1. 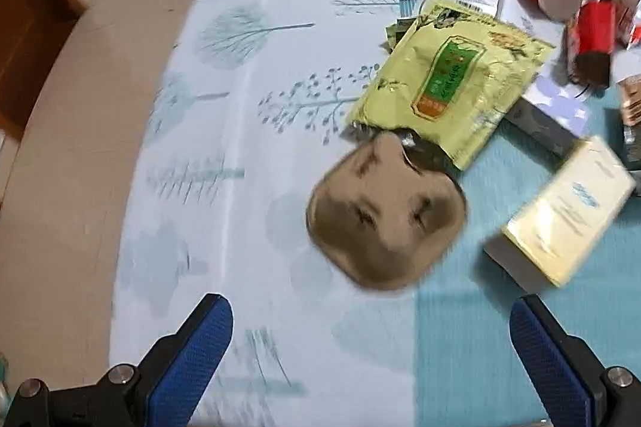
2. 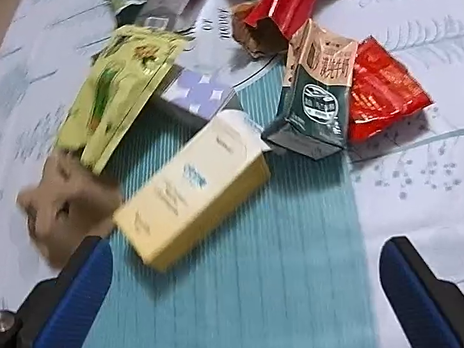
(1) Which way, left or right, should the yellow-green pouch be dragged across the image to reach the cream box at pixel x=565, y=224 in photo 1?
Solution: right
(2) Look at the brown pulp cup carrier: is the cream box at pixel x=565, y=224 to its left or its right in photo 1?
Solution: right
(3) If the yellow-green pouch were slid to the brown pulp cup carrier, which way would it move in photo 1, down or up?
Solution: down
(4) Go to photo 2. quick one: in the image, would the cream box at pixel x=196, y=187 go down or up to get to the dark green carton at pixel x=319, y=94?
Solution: up
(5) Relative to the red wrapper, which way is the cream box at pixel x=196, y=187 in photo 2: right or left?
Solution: left
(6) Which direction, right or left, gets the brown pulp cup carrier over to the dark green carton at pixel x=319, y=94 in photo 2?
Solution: right
